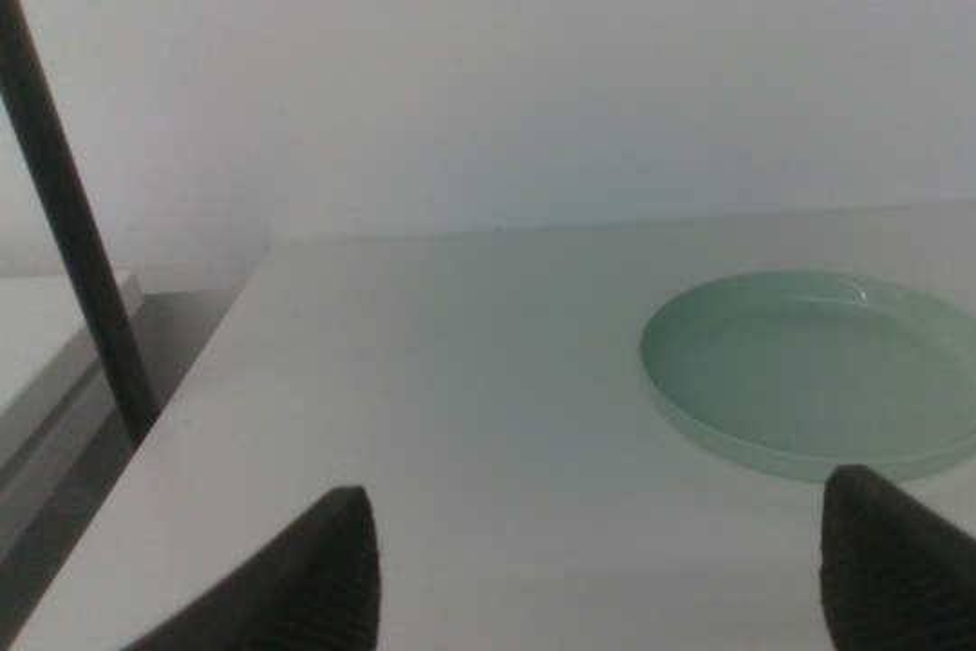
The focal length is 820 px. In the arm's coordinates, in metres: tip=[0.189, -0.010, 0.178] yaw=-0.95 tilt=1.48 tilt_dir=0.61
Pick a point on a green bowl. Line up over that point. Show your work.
Green bowl: at (826, 369)
Going straight down, the gripper lands: below the picture
Error right in the picture ≈ 0.128 m
Error up in the picture ≈ 0.282 m
Picture right, in the arm's axes = (cos(yaw), sin(yaw)) = (cos(-0.95), sin(-0.95)) = (0.582, -0.813)
Picture up, in the arm's axes = (-sin(yaw), cos(yaw)) = (0.813, 0.582)
Move = error right × picture right + error up × picture up = 0.128 × (0.582, -0.813) + 0.282 × (0.813, 0.582) = (0.304, 0.060) m
Goal = tip + move = (0.189, -0.010) + (0.304, 0.060) = (0.493, 0.050) m
Distance to move = √(0.304² + 0.060²) = 0.310 m
Lined up already (within 0.02 m)? 0.310 ≥ 0.02, so no
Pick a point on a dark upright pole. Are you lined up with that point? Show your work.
Dark upright pole: at (75, 235)
Going straight down, the gripper lands: below the picture
Error right in the picture ≈ -0.230 m
Error up in the picture ≈ 0.263 m
Picture right, in the arm's axes = (cos(yaw), sin(yaw)) = (cos(-0.95), sin(-0.95)) = (0.582, -0.813)
Picture up, in the arm's axes = (-sin(yaw), cos(yaw)) = (0.813, 0.582)
Move = error right × picture right + error up × picture up = -0.230 × (0.582, -0.813) + 0.263 × (0.813, 0.582) = (0.080, 0.340) m
Goal = tip + move = (0.189, -0.010) + (0.080, 0.340) = (0.269, 0.330) m
Distance to move = √(0.080² + 0.340²) = 0.349 m
Lined up (within 0.02 m)? 0.349 ≥ 0.02, so no
